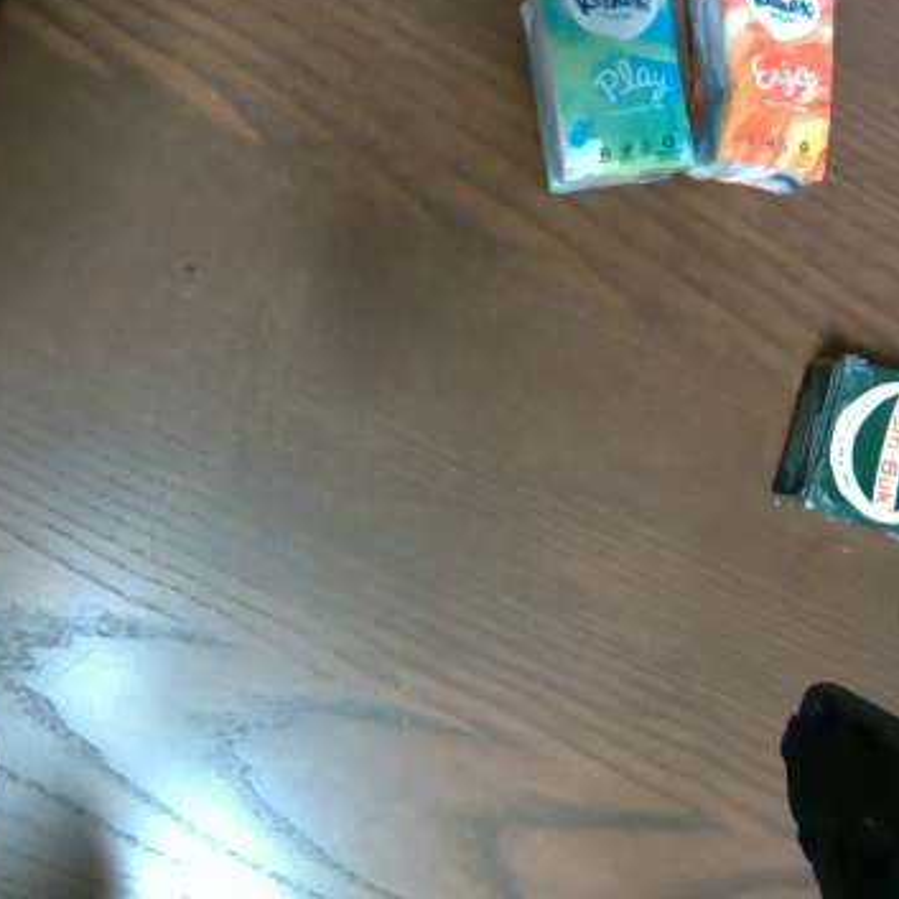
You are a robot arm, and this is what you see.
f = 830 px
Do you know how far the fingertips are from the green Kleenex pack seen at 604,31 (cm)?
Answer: 28.7 centimetres
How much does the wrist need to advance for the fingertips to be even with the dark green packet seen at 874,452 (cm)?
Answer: 21.9 centimetres
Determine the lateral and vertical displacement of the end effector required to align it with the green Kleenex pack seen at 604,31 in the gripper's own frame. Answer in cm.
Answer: Right 8.2 centimetres and up 7.5 centimetres
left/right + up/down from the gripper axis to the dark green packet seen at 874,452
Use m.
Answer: Right 0.195 metres and down 0.074 metres
